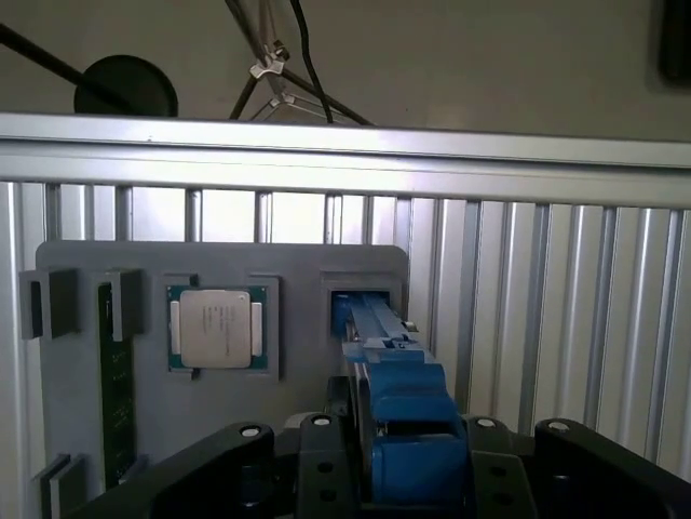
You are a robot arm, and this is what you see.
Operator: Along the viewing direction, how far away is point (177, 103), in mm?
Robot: 1046 millimeters, roughly.
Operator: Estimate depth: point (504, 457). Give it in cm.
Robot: Approximately 8.7 centimeters.
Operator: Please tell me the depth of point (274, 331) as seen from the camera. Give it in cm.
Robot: About 22.9 centimeters from the camera.
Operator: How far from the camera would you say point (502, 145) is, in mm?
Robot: Close to 251 millimeters.
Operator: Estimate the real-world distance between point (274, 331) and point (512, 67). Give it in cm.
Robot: Straight line: 108.3 centimeters.
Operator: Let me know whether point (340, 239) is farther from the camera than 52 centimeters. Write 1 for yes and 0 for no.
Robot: 0
